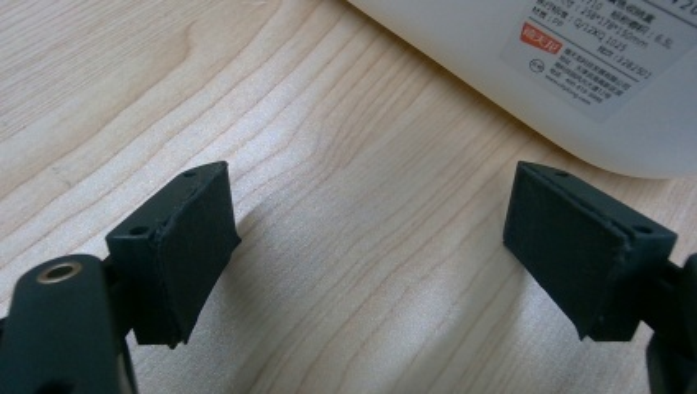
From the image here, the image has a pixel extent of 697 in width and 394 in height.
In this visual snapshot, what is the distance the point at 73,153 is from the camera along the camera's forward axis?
0.117 metres

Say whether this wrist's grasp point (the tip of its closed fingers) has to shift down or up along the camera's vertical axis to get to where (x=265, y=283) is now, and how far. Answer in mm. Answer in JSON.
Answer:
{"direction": "down", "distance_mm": 29}

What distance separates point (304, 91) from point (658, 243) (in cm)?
10.7

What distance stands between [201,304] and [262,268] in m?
0.026

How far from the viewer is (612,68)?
80mm

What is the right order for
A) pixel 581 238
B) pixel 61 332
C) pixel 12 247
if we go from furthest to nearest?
pixel 12 247, pixel 581 238, pixel 61 332

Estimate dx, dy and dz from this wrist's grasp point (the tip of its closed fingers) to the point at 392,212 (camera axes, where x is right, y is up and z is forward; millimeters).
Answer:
(9, -9, 3)

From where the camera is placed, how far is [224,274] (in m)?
0.102

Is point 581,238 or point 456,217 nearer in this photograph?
point 581,238

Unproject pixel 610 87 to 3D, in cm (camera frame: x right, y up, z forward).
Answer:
(6.1, 2.6, 8.3)

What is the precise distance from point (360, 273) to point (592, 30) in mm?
81

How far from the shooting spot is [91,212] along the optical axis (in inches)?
4.28

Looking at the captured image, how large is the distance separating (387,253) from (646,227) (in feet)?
0.198

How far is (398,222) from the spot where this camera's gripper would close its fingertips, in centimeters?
1.6

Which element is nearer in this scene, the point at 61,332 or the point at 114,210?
the point at 61,332

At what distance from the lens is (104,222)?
108mm

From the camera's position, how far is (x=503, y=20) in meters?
0.090

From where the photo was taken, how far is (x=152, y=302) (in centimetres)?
6.6

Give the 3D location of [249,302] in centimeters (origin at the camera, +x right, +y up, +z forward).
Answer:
(-2.8, -3.0, 10.0)

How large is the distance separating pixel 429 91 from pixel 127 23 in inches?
4.76

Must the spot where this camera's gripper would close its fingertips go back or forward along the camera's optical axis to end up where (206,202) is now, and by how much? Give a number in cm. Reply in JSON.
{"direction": "back", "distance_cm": 2.7}

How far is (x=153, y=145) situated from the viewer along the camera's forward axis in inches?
4.66

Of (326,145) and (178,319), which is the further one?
(326,145)

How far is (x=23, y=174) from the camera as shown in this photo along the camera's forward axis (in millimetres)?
113

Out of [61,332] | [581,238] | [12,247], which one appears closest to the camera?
[61,332]

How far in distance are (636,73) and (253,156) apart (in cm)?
10.3

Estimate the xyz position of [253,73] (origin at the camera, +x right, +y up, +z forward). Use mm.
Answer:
(-35, 46, 131)
